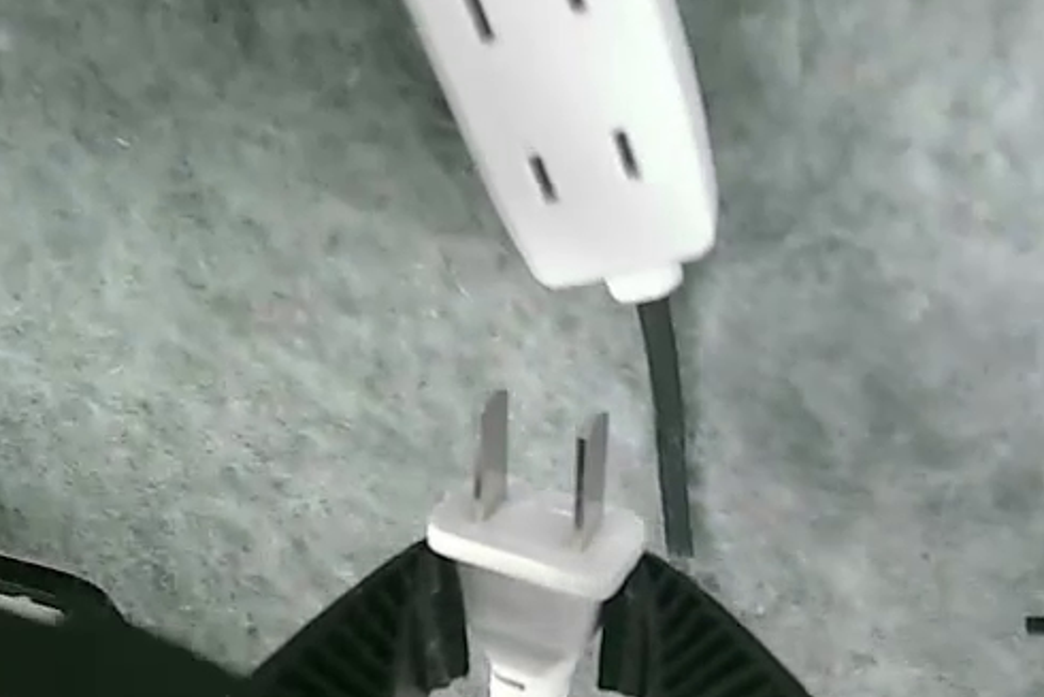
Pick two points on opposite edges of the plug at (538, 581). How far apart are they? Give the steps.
Physical size ~ 2.2 cm
Edges: (427, 533), (599, 607)
Apparent size = sqrt((599 - 427)**2 + (607 - 533)**2) = 187 px
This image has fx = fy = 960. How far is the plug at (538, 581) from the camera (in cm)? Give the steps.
Distance = focal length * physical size / apparent size = 960 * 2.2 / 187 = 11.3 cm
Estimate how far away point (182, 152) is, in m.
0.157
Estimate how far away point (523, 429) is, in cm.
17.7
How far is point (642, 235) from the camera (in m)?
0.132
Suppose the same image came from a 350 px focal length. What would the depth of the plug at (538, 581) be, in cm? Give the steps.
Distance = focal length * physical size / apparent size = 350 * 2.2 / 187 = 4.1 cm
